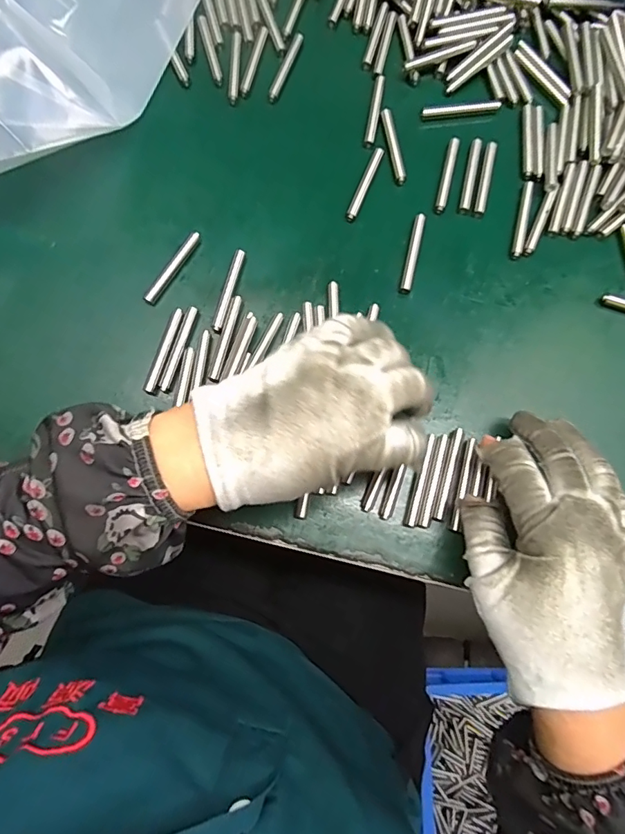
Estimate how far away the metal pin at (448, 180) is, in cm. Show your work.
Edge pixels: (455, 137), (438, 213)
Actual span ≈ 5.6 cm
Apparent span = sqrt((455 - 438)^2 + (213 - 137)^2) = 78 px
Focal length ≈ 480 px
Distance from the camera = focal length * actual span / apparent span = 480 * 5.6 / 78 = 34.5 cm
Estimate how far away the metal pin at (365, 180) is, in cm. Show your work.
Edge pixels: (380, 147), (348, 221)
Actual span ≈ 5.7 cm
Apparent span = sqrt((380 - 348)^2 + (221 - 147)^2) = 81 px
Distance from the camera = focal length * actual span / apparent span = 480 * 5.7 / 81 = 33.8 cm
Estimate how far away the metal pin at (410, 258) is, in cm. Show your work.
Edge pixels: (421, 213), (403, 294)
Actual span ≈ 5.7 cm
Apparent span = sqrt((421 - 403)^2 + (294 - 213)^2) = 83 px
Distance from the camera = focal length * actual span / apparent span = 480 * 5.7 / 83 = 33.0 cm
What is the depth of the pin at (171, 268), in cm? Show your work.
Edge pixels: (199, 233), (147, 303)
Actual span ≈ 5.9 cm
Apparent span = sqrt((199 - 147)^2 + (303 - 233)^2) = 87 px
Distance from the camera = focal length * actual span / apparent span = 480 * 5.9 / 87 = 32.6 cm
